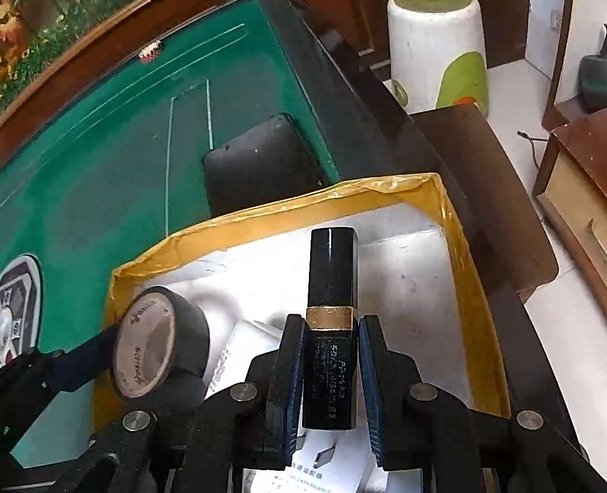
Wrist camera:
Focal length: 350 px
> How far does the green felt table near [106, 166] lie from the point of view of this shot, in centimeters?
32.8 cm
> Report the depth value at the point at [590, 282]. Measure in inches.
26.9 in
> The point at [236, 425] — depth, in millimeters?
70 mm
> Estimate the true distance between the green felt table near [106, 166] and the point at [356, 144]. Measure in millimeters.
270 mm
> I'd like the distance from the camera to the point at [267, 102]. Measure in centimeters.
28.0 cm
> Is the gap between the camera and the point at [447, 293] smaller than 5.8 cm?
No
